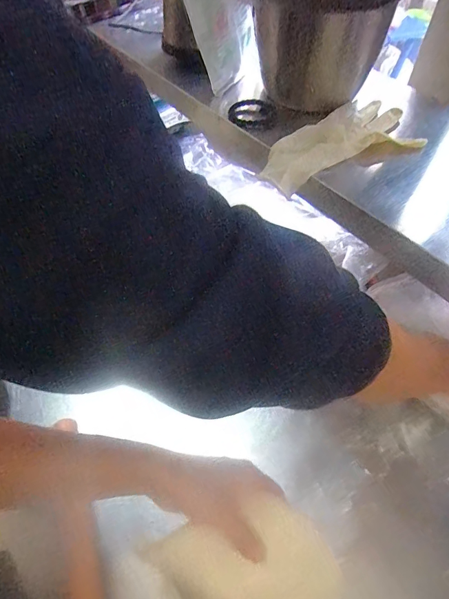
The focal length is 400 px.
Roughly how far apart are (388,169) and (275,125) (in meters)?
0.281

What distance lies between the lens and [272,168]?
1.658ft

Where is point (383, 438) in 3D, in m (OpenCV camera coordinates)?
(0.231, 0.202, 0.589)

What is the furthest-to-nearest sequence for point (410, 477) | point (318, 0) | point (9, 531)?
point (410, 477) > point (318, 0) > point (9, 531)

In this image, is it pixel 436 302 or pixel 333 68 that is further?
pixel 436 302

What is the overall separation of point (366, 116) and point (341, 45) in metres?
0.093

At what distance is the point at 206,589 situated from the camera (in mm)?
366

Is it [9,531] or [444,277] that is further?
[444,277]

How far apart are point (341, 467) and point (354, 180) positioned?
0.497m

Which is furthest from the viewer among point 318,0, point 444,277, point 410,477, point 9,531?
point 410,477

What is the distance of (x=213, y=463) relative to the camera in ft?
1.165

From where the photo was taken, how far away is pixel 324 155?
1.582ft

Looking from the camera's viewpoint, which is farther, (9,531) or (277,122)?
(277,122)

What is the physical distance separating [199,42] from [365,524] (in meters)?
0.670

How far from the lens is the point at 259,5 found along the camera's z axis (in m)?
0.507

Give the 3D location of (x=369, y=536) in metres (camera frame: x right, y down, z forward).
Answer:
(0.183, 0.299, 0.512)

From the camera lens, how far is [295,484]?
0.544 meters

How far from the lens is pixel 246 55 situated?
1.968ft

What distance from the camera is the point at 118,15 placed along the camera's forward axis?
2.459 feet

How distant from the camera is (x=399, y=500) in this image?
21.16 inches

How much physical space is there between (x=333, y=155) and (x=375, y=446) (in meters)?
0.406

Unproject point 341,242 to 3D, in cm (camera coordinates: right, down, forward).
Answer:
(20.9, -10.2, 72.1)

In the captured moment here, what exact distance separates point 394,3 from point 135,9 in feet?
1.692
